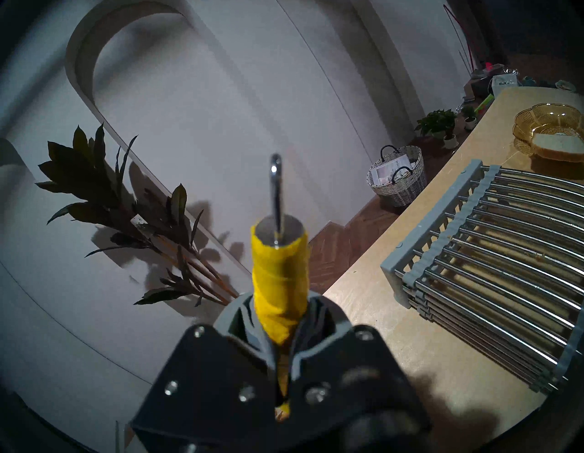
Query: the spot at (390, 87) further than 3.5 feet from cam
Answer yes or no.
Result: Yes.
Query: the spot at (168, 152) further than 3 feet from cam
Answer yes or no.
Result: Yes.
Query: the spot at (108, 118) further than 9.2 feet from cam
Answer yes or no.
Result: No.
Query: the spot at (395, 177) further than 6 feet from cam
Answer yes or no.
Result: No.
Query: the spot at (334, 276) further than 2 feet from cam
Answer yes or no.
Result: Yes.
Query: the spot at (149, 366) further than 9 feet from cam
Answer yes or no.
Result: No.
Query: How far off is the spot at (395, 177) from the spot at (170, 31) in feet? Leave out the unit.
Result: 5.4
Query: Please compute the straight-line distance between the spot at (168, 152) and the spot at (334, 276). Answer in feet. Leave out the unit.
Result: 4.3
